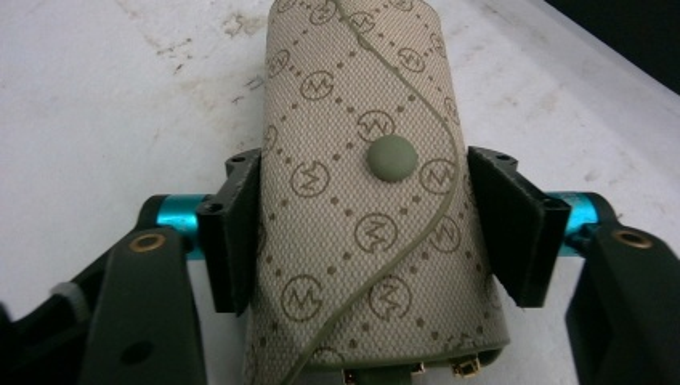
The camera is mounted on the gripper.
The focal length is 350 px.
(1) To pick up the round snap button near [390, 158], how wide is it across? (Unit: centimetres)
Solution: about 1.0 centimetres
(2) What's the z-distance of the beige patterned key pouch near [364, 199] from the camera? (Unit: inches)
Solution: about 2.8 inches
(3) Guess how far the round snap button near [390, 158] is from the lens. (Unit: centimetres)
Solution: about 7.1 centimetres
